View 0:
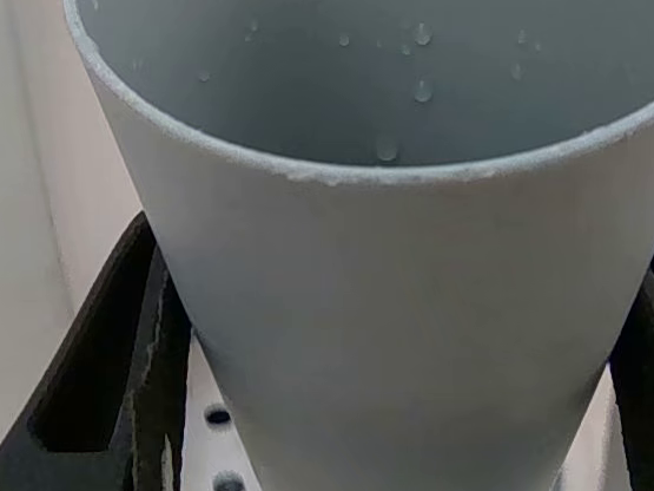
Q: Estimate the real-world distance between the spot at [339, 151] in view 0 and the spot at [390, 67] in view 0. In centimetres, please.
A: 2
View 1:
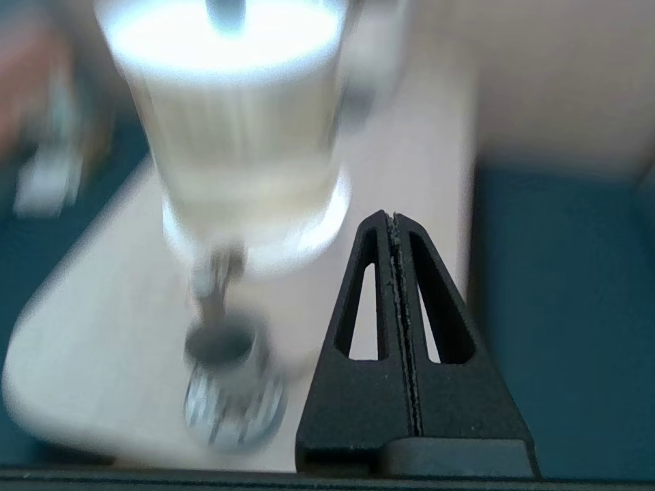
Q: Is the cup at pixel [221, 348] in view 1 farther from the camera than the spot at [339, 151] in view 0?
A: yes
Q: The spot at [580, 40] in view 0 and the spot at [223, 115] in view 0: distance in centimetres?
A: 6
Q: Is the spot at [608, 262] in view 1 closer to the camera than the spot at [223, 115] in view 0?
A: no
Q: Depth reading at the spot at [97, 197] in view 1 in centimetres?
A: 137
